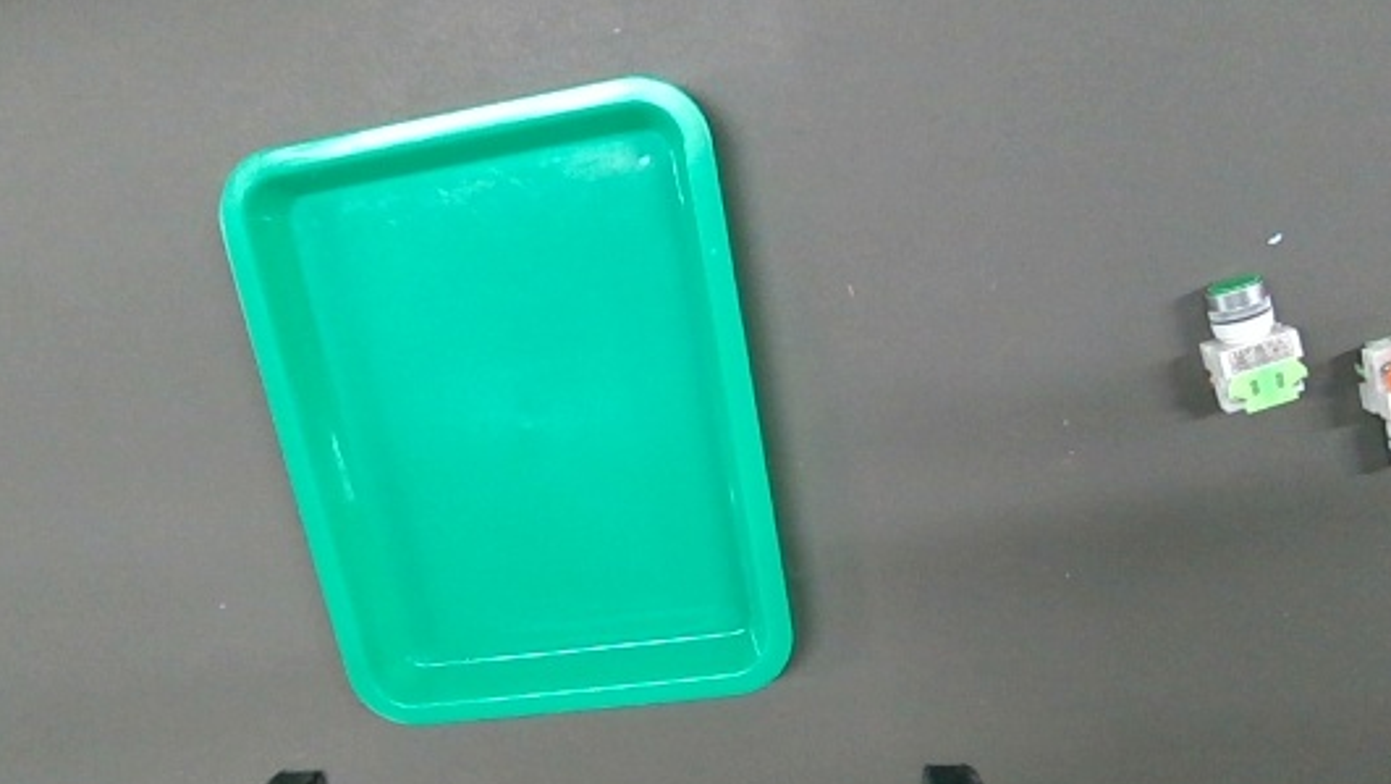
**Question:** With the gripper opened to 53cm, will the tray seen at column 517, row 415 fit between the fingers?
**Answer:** Yep

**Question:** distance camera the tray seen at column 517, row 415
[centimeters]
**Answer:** About 56.7cm

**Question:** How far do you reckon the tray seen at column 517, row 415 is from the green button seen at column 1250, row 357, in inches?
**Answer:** About 14.8in

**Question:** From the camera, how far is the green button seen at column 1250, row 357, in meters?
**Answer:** About 0.483m

